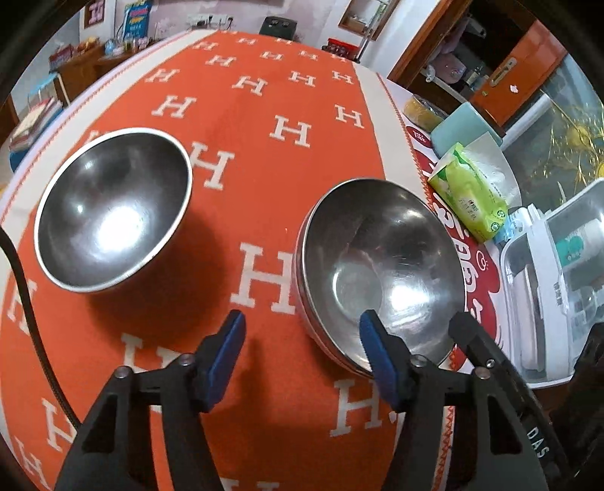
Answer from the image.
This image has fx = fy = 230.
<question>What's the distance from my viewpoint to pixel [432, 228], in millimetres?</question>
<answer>146 millimetres</answer>
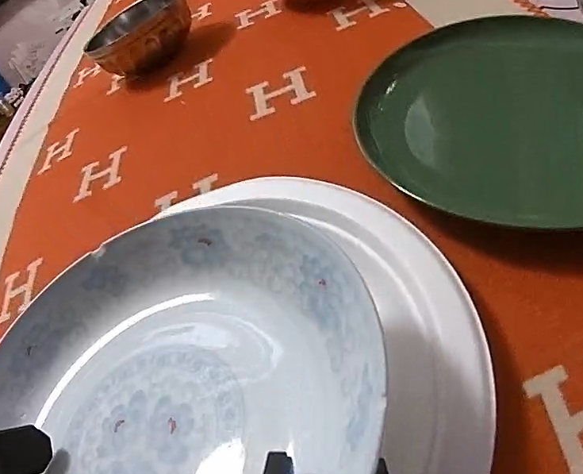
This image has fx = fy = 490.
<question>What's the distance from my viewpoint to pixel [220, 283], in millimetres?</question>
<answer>181 millimetres</answer>
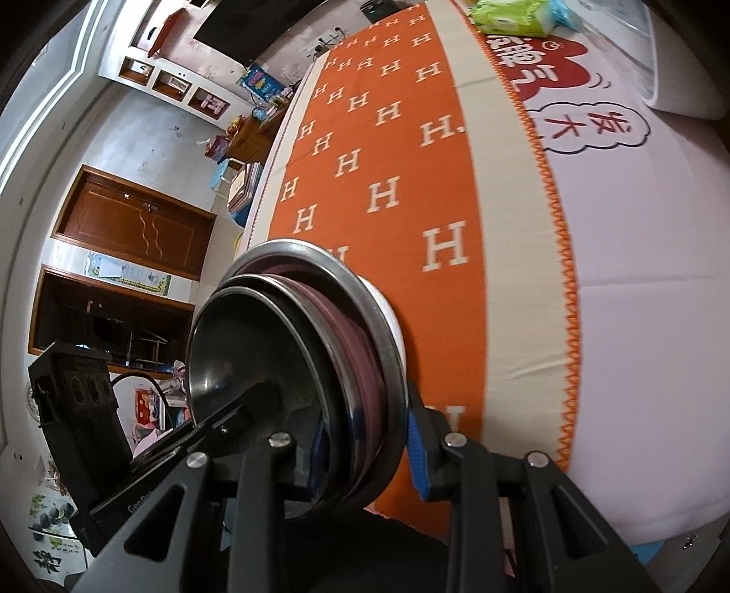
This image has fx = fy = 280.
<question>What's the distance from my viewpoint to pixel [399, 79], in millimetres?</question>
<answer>361 millimetres</answer>
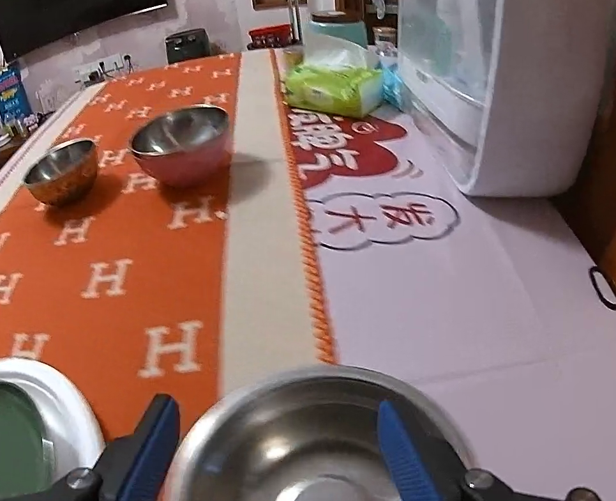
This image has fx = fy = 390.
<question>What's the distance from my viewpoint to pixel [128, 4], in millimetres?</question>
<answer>1665 millimetres</answer>
